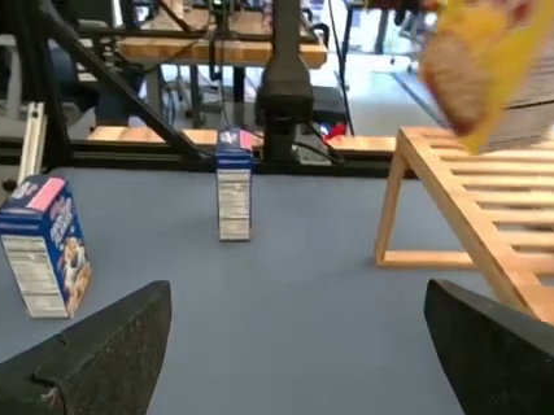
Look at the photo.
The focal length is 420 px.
Expressed in the hand's own frame, the displacement to the small yellow cardboard cereal box near (514, 49) is 9.2 cm to the right, 6.5 cm up and 9.4 cm forward.
The blue cereal box near (39, 232) appears at a camera distance of 35.8 cm.
The side of the gripper that the blue cereal box near (39, 232) is on is the left.
